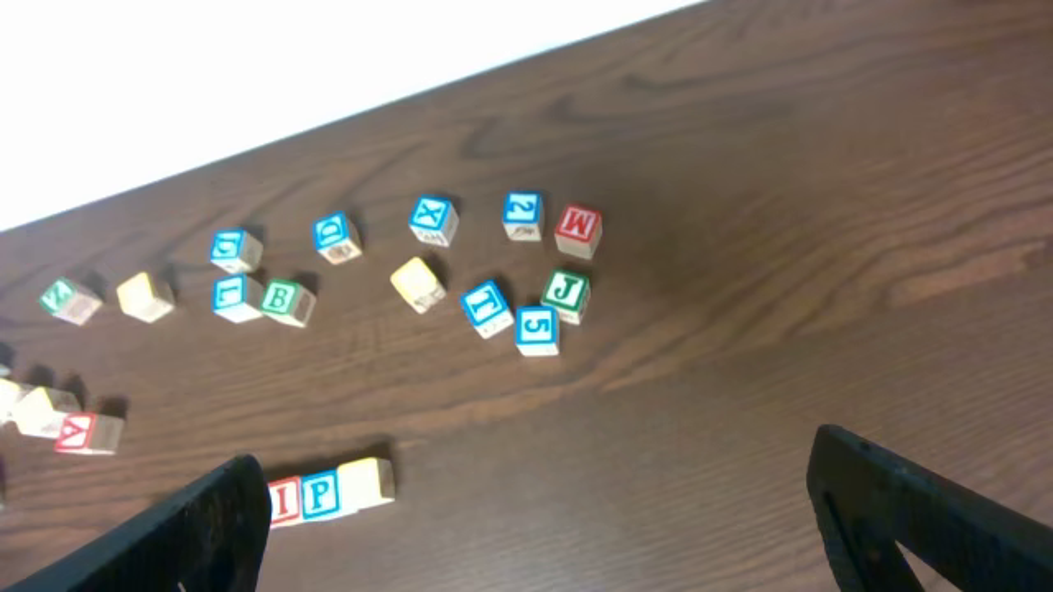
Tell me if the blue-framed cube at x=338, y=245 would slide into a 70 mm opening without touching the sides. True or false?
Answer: True.
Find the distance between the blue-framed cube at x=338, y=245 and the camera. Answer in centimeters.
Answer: Seen from the camera, the blue-framed cube at x=338, y=245 lies at a depth of 46.6 cm.
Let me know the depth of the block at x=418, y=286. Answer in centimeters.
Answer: The block at x=418, y=286 lies at roughly 43.4 cm from the camera.
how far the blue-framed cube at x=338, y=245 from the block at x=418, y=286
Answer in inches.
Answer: Going straight from the blue-framed cube at x=338, y=245 to the block at x=418, y=286 covers 3.6 in.
